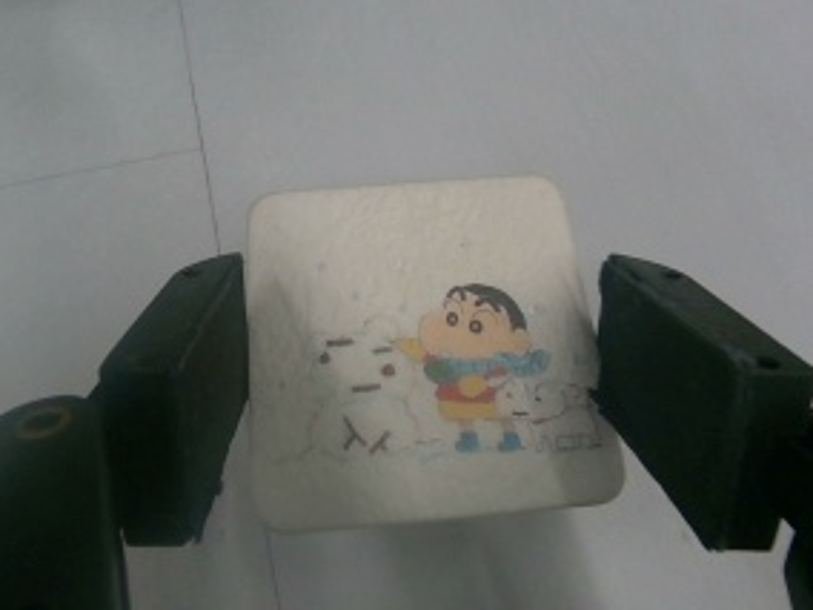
Would the cartoon card make it through a 9 centimeters-wide passage?
yes
